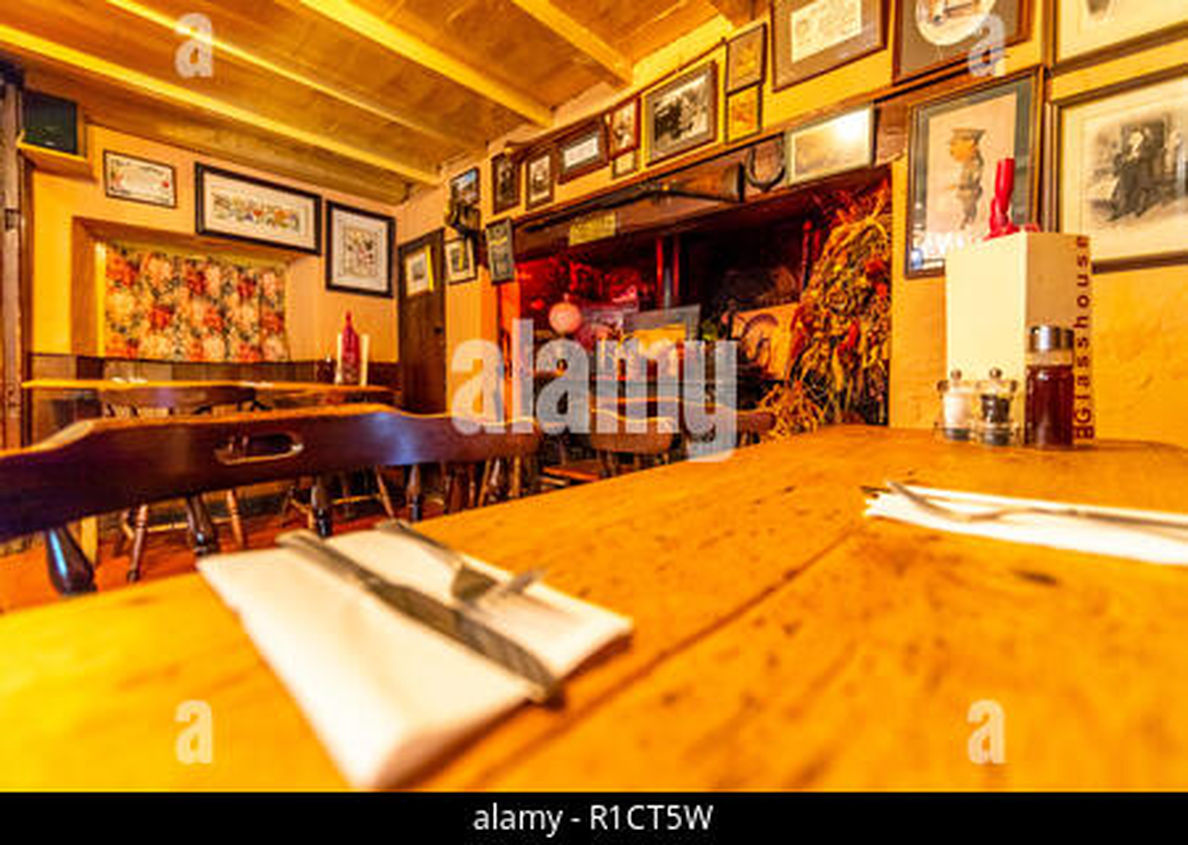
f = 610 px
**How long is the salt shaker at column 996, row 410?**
Roughly 9.7 cm

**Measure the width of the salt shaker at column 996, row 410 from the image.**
Roughly 3.3 cm

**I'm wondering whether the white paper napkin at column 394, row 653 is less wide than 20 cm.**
Yep

